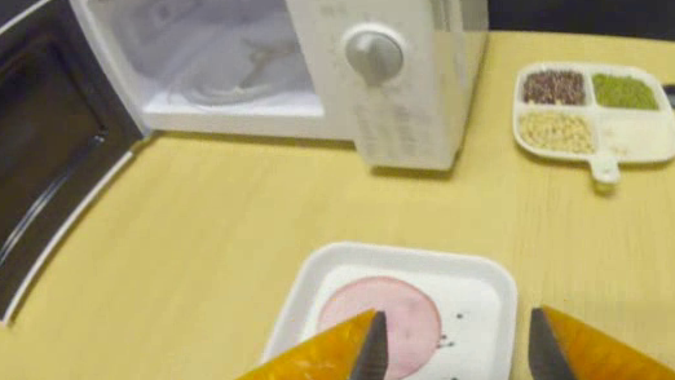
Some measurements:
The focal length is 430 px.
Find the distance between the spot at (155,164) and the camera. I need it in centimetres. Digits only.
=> 46.5
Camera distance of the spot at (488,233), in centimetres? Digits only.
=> 28.6
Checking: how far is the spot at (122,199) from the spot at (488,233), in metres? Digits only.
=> 0.393
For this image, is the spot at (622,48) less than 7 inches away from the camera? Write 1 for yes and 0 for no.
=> 0
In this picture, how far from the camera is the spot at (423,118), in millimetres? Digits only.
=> 292
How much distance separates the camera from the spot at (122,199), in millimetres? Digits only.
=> 437
